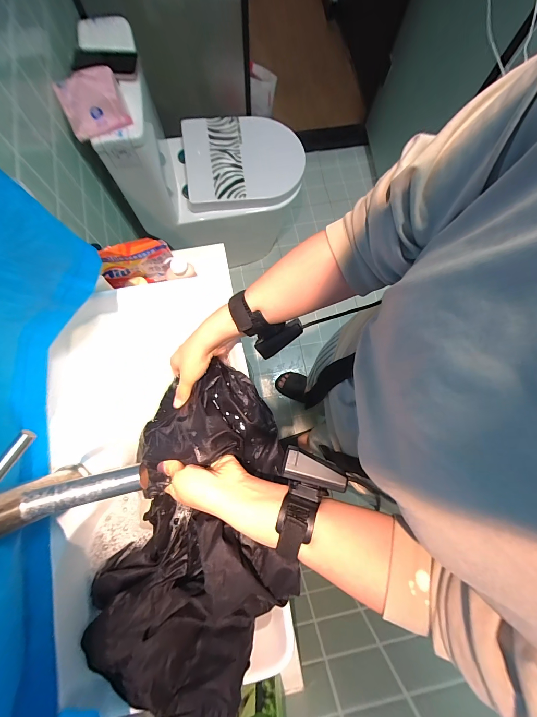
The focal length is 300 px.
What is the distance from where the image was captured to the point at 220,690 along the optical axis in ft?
1.074

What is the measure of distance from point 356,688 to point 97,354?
26.63 inches

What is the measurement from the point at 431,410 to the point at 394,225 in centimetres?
15.1

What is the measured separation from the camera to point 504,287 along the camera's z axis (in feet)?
0.529

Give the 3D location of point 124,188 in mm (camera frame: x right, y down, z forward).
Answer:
(-422, -497, 876)

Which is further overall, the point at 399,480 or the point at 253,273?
the point at 253,273

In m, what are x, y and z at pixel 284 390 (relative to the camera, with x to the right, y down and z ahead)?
(0.070, 0.139, 1.320)

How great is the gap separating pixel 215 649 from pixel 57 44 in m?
1.313

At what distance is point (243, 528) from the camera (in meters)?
0.309

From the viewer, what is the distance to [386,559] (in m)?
0.257

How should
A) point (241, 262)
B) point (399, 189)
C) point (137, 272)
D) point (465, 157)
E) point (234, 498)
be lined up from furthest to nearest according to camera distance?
1. point (241, 262)
2. point (137, 272)
3. point (234, 498)
4. point (399, 189)
5. point (465, 157)

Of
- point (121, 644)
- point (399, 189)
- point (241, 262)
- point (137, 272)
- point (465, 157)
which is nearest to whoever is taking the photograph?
point (465, 157)

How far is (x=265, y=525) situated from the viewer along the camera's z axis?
11.99 inches

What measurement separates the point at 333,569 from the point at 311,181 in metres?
1.722

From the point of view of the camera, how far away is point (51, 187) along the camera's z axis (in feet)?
1.970

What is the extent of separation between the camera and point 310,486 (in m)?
0.314

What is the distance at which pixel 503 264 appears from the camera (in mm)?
159

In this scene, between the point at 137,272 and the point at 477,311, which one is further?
the point at 137,272

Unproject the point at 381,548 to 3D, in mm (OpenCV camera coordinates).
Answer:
(100, 167, 263)

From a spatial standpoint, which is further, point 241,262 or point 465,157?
point 241,262

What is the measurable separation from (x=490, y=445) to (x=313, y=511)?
185 mm

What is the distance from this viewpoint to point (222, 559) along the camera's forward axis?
340mm

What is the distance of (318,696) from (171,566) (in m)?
0.317
